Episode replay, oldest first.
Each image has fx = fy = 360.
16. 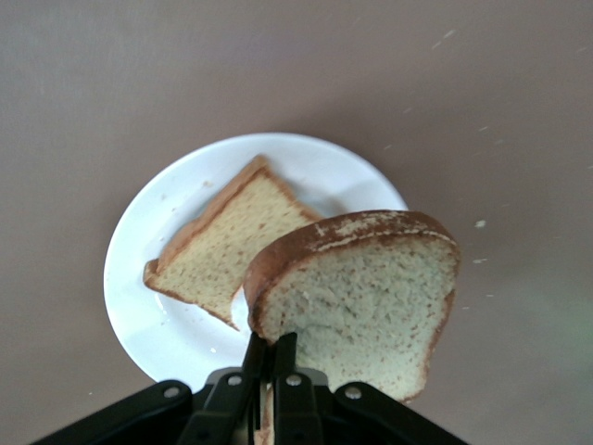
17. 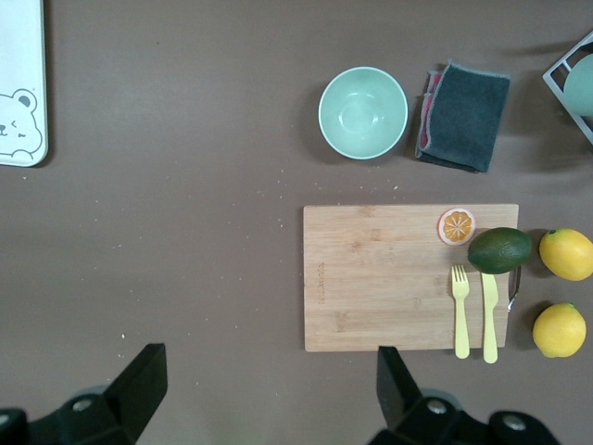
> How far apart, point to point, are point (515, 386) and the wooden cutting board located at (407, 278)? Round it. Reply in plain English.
About 28 cm apart.
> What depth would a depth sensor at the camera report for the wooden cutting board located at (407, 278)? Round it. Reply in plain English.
The camera is 56 cm from the wooden cutting board located at (407, 278).
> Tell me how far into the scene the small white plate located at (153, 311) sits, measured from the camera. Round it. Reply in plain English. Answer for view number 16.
It's roughly 25 cm from the lens.
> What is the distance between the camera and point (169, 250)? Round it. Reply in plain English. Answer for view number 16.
Maybe 24 cm.
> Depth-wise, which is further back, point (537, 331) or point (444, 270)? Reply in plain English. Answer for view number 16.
Point (537, 331), I'd say.
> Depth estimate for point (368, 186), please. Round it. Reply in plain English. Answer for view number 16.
25 cm from the camera.
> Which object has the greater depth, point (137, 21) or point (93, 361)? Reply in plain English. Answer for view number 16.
Point (93, 361) is the more distant one.
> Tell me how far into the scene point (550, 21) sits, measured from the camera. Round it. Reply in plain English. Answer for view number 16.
Estimated at 26 cm.
